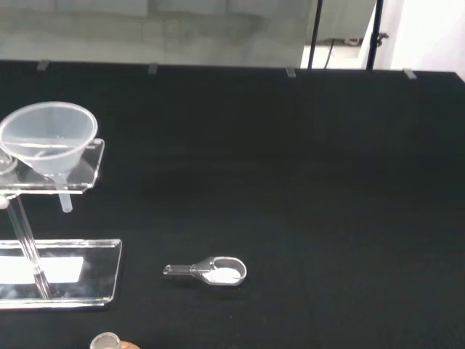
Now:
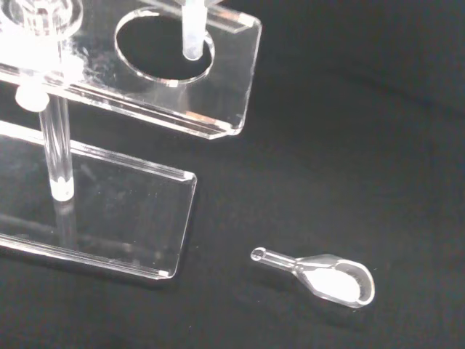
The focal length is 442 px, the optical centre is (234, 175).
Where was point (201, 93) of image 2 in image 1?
[73, 172]
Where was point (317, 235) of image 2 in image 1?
[208, 252]
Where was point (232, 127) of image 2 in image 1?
[88, 181]
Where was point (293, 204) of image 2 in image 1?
[190, 238]
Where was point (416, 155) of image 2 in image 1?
[272, 188]
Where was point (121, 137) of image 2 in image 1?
[69, 231]
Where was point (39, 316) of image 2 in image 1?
[33, 339]
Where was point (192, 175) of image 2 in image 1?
[118, 241]
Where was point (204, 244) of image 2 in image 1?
[132, 276]
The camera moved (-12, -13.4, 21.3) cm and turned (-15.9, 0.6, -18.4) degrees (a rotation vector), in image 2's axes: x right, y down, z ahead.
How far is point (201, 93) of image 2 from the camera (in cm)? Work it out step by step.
Match in image 1: (73, 172)
Lens distortion: small
Without the rotation = (73, 172) rotated by (15.9, -0.6, 18.4) degrees = (88, -8)
Parallax in x = 88 - 201 = -113 px
Pixels from centre = 88 - 234 = -146 px
Depth = (focal length * move right - pixels from centre * move ahead) / parallax = (442 * (-12) - (-146) * 21.3) / (-113) = (-5304 - (-3109.8)) / (-113) = -2194.2 / (-113) = 19.4 cm
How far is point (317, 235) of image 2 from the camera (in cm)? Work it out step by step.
Match in image 1: (208, 252)
Lens distortion: small
Without the rotation = (208, 252) rotated by (15.9, -0.6, 18.4) degrees = (200, 118)
Parallax in x = 200 - 317 = -117 px
Pixels from centre = 200 - 234 = -34 px
Depth = (focal length * move right - pixels from centre * move ahead) / parallax = (442 * (-12) - (-34) * 21.3) / (-117) = (-5304 - (-724.2)) / (-117) = -4579.8 / (-117) = 39.1 cm
